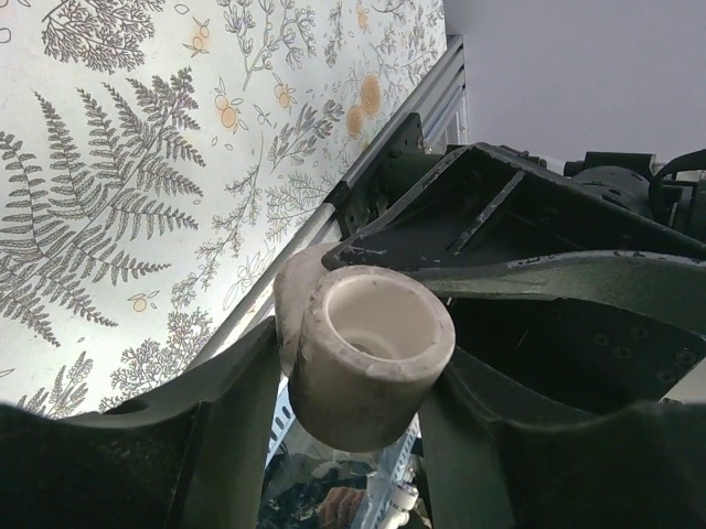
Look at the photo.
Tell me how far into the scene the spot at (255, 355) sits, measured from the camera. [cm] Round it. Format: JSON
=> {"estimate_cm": 11}
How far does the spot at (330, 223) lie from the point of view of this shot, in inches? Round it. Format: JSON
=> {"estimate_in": 15}
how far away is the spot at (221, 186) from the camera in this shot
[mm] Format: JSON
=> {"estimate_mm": 269}
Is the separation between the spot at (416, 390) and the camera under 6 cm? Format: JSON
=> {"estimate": false}
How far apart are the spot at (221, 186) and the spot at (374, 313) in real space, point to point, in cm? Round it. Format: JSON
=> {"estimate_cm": 20}
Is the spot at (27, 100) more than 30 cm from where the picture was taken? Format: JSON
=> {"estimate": false}
